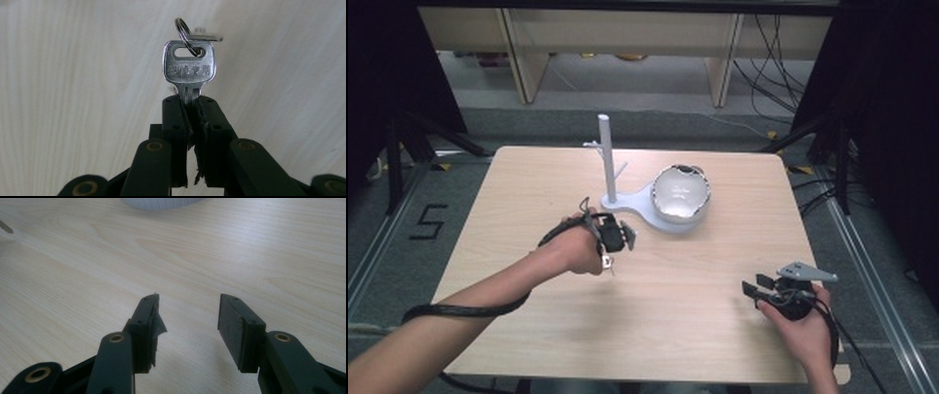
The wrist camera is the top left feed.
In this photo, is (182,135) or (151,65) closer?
(182,135)

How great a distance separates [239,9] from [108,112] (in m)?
0.148

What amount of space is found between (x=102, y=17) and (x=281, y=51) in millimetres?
146

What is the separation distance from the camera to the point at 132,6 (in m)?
0.171

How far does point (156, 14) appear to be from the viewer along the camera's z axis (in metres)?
0.169

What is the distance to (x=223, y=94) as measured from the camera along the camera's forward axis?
179 millimetres

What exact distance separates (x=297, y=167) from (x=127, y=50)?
180 mm

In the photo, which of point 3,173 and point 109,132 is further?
point 3,173

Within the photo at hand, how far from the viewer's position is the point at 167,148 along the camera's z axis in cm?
6.9

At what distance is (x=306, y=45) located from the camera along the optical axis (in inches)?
6.11

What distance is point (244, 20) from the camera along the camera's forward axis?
159mm

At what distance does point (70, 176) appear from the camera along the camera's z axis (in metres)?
0.253

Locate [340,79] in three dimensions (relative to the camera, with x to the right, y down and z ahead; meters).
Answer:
(0.124, -0.014, 0.157)

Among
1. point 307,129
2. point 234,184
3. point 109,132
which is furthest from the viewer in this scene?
point 109,132

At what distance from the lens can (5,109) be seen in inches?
9.31

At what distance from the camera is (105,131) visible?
21.6cm

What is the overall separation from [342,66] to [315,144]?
0.211ft

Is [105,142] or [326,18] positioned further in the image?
[105,142]

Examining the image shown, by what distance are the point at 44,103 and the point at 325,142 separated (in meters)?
0.267

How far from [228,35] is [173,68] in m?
0.094

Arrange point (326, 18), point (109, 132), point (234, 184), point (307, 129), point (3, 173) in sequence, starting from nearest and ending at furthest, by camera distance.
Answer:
point (234, 184), point (326, 18), point (307, 129), point (109, 132), point (3, 173)

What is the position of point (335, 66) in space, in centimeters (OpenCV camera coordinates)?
(11.9, -2.3, 15.6)

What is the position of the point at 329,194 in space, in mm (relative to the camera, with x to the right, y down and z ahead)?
(38, 24, 52)
